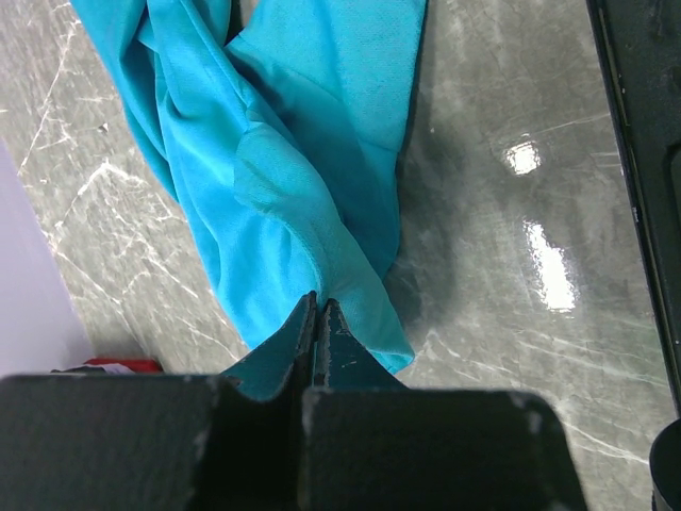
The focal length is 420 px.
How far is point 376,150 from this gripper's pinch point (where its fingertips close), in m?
0.120

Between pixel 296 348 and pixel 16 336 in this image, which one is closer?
pixel 296 348

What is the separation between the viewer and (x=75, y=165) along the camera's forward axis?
0.488 m

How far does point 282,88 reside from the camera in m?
0.251

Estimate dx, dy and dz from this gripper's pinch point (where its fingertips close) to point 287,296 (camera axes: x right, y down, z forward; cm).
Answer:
(-2.7, 0.7, 11.7)

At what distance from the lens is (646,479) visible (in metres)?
0.221

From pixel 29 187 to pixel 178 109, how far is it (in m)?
0.464

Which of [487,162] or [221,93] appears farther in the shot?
[221,93]

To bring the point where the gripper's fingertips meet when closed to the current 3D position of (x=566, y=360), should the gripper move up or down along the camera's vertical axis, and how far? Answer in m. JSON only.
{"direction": "down", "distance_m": 0.038}

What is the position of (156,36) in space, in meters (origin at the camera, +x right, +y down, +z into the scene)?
(-0.118, -0.143, 0.267)

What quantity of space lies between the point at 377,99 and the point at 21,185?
61.6 cm

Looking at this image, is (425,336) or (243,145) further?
(425,336)

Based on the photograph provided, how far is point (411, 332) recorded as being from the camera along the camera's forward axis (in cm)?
28.0

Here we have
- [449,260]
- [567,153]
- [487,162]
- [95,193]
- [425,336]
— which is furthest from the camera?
[95,193]

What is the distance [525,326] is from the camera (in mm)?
233

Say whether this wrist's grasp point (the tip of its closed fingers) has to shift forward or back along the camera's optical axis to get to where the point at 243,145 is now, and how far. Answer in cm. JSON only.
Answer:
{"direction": "forward", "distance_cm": 7.9}

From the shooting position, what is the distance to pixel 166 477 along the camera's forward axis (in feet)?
0.095

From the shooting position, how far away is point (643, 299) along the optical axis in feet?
0.644

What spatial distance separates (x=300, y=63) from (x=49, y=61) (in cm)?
37.2

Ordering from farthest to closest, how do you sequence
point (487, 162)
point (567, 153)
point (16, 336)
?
1. point (16, 336)
2. point (487, 162)
3. point (567, 153)

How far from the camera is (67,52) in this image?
0.421 metres

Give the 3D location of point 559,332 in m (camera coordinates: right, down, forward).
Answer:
(0.119, 0.040, 0.224)

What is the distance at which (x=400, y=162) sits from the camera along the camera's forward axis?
24.7 centimetres

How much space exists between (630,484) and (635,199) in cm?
15.8

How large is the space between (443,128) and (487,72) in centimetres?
3.4

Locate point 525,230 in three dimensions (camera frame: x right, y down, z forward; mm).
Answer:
(98, -15, 218)

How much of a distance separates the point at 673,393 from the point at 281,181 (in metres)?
0.218
